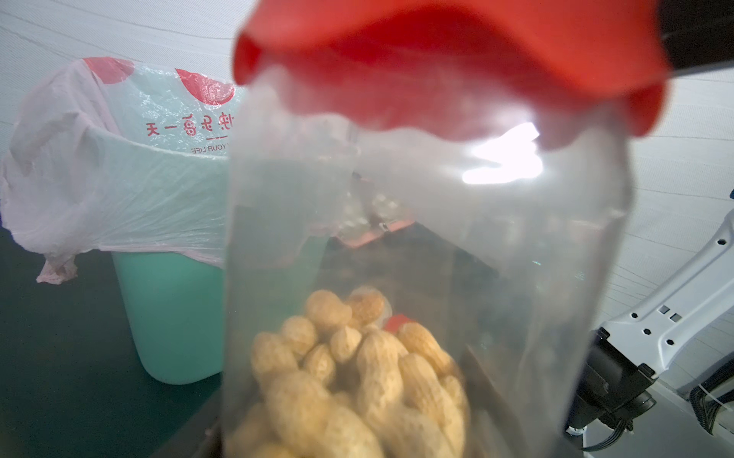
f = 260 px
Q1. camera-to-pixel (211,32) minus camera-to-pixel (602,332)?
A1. 15.2 centimetres

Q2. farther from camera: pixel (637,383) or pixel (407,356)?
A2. pixel (637,383)

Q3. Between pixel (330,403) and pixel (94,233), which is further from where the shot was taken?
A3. pixel (94,233)

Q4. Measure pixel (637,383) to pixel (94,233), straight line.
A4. 51.7 centimetres

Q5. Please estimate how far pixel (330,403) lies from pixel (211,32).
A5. 61.7 centimetres

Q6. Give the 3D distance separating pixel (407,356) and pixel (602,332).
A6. 38.3 centimetres

